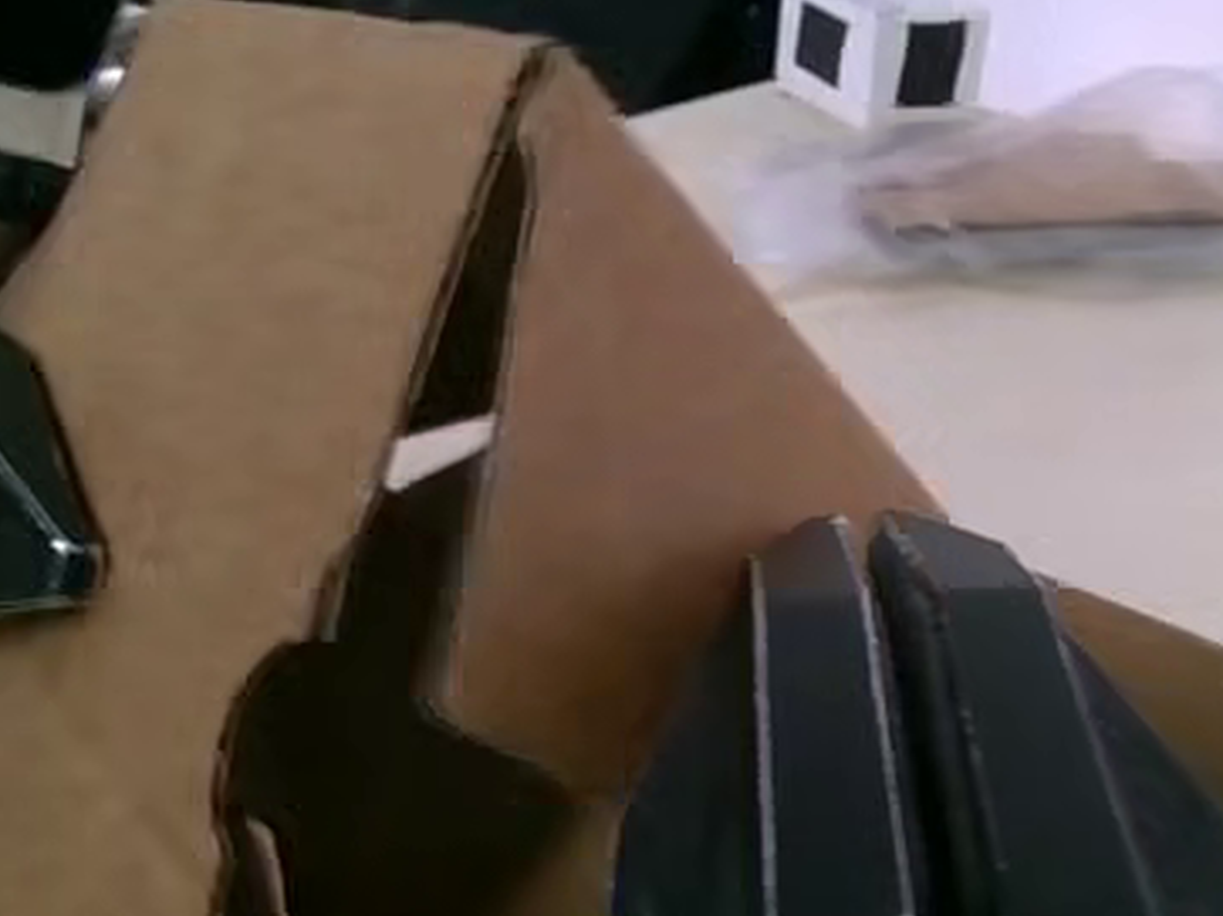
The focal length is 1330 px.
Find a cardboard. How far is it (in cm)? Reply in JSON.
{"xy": [228, 863], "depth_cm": 8.8}
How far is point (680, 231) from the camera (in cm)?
9.6
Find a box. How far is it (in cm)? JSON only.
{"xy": [880, 52], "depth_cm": 78.1}
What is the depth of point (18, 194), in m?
0.169
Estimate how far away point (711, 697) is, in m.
0.078
